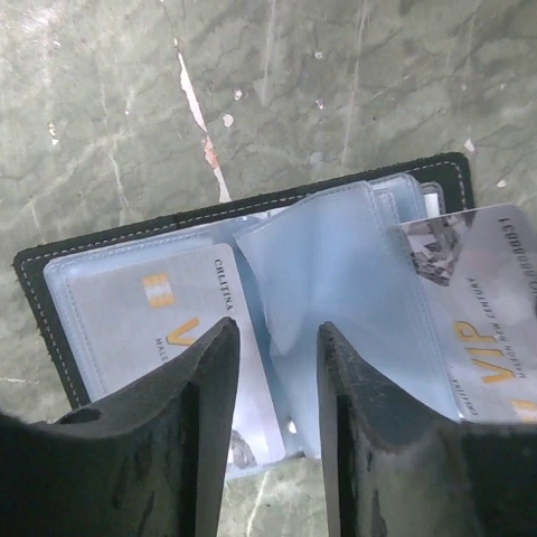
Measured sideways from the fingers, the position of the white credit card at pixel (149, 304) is 4.4 cm to the left.
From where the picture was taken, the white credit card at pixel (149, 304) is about 16.2 cm away.
